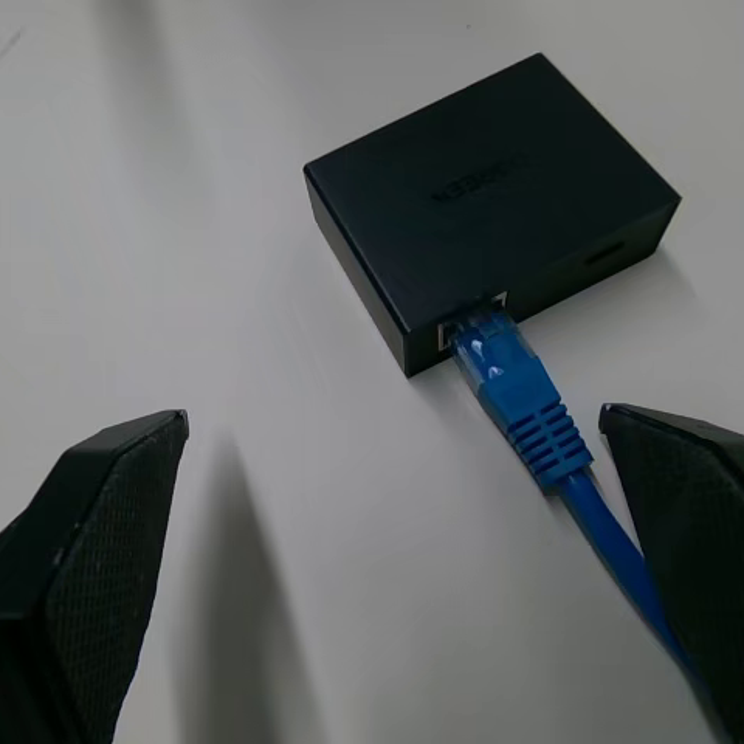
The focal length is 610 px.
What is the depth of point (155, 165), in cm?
15.6
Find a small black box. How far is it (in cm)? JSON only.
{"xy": [502, 194], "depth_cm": 11.1}
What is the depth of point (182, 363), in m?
0.13
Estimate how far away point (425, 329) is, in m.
0.11
